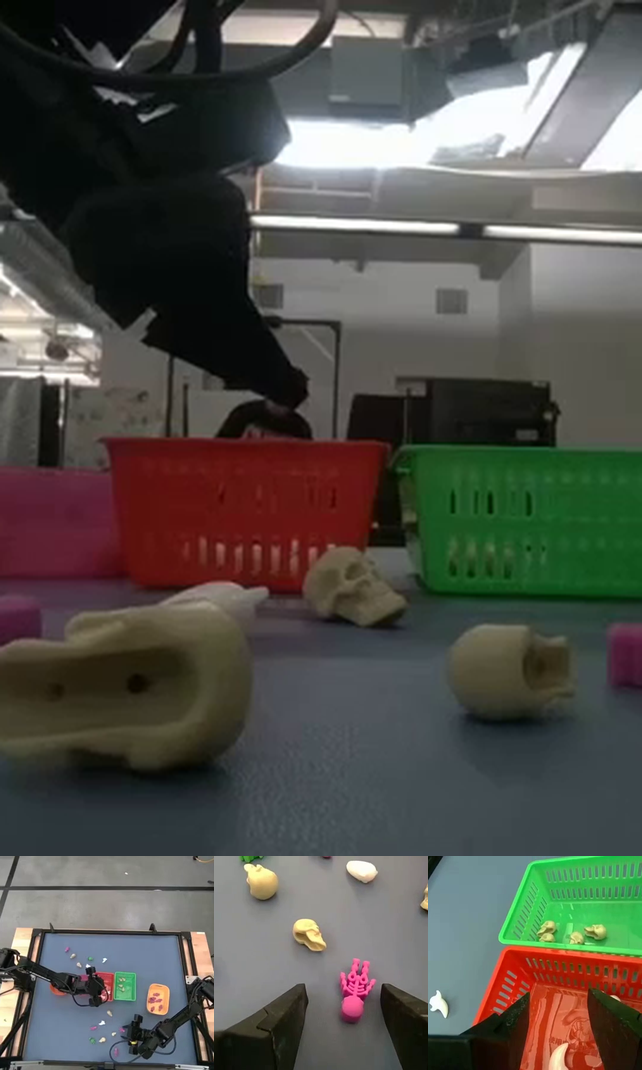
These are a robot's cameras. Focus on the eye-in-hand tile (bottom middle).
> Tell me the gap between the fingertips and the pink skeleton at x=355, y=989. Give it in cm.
1.0 centimeters
